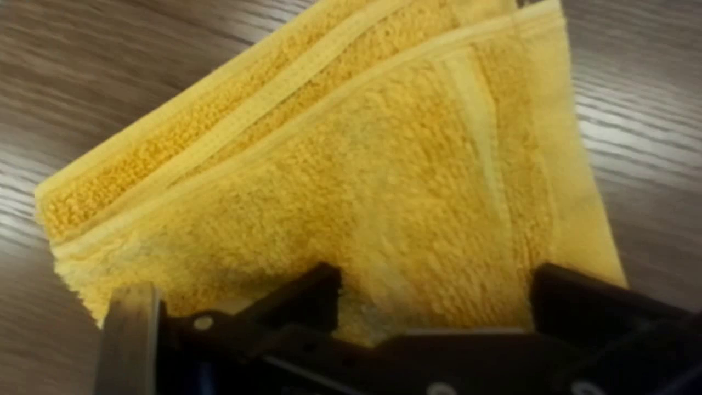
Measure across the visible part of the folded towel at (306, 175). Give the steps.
Actual span ~ 18.3 cm
Edges: (35, 203), (584, 148)
Span in the image = sqrt((584 - 35)**2 + (203 - 148)**2) = 552 px
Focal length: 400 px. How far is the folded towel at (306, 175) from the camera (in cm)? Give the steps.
Distance = focal length * actual span / span in the image = 400 * 18.3 / 552 = 13.3 cm
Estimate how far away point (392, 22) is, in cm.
12.9
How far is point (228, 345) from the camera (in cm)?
8.7
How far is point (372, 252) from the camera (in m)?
0.134
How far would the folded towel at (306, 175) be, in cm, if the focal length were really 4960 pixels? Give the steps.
Distance = focal length * actual span / span in the image = 4960 * 18.3 / 552 = 164.4 cm
